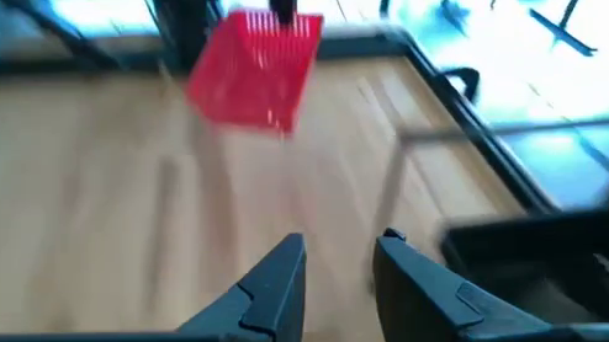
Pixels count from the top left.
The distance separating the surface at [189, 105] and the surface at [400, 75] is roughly 13 inches.
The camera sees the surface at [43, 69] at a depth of 25 inches.
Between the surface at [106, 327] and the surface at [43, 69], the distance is 19 inches.
